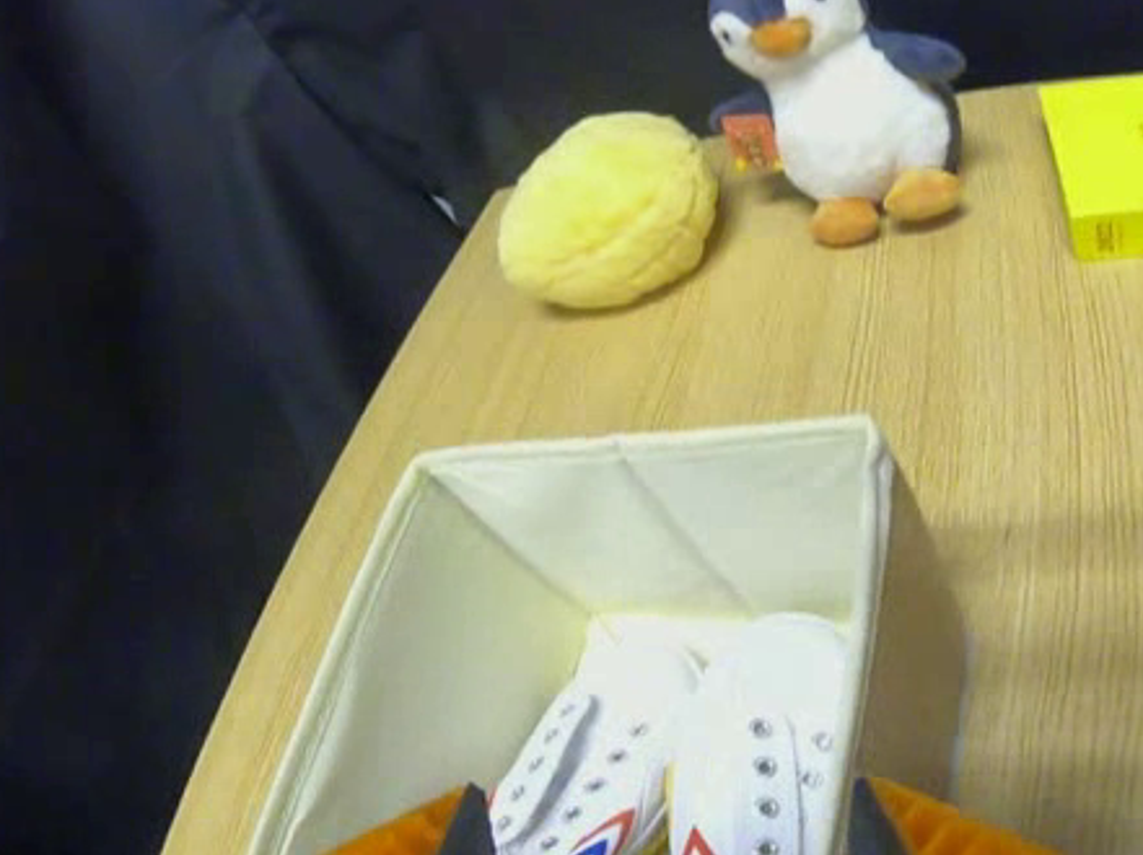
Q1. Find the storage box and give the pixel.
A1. (421, 633)

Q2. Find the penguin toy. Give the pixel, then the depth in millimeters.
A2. (838, 99), 498 mm

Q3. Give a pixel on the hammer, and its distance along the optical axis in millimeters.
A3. Hammer not visible

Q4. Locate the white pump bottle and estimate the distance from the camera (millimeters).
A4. Not found

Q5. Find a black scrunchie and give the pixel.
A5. Not found

